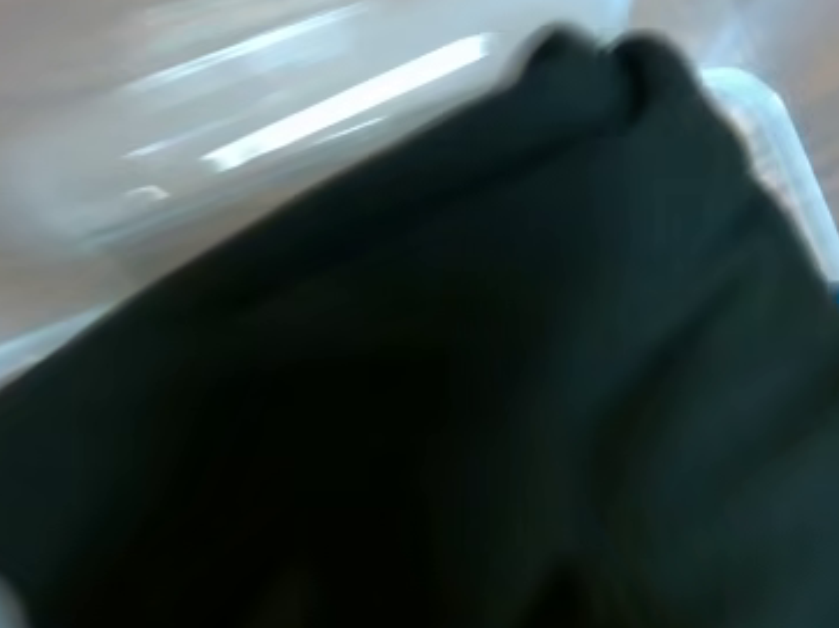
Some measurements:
Measured from the camera, the black garment at (497,432) is 18.2 cm away.
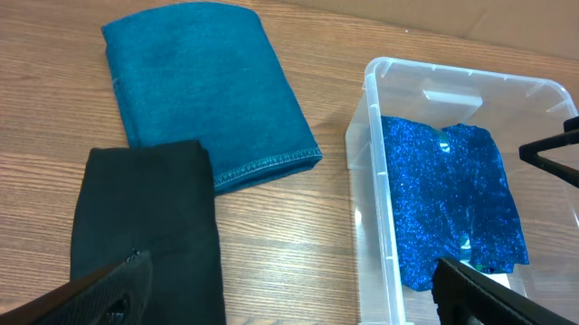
Measured from the camera, the black garment at (146,208) is 30.2 cm away.
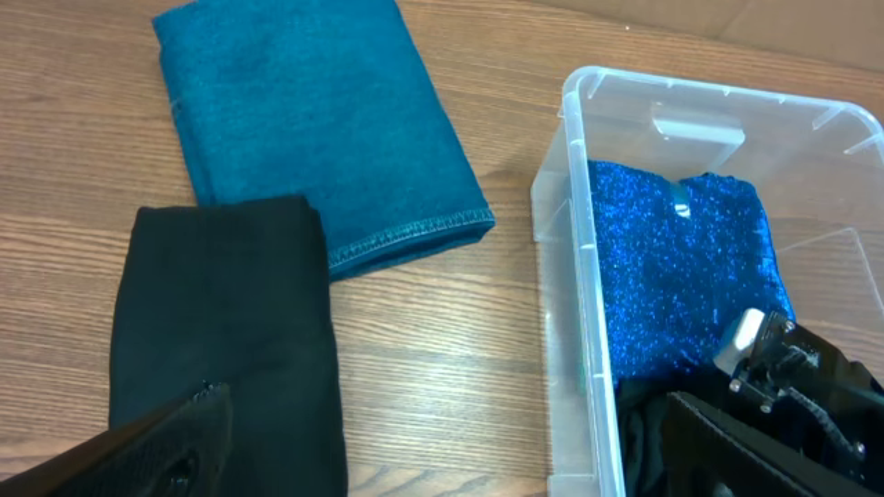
Measured from the camera, the container at (680,129) is 38.5 cm away.
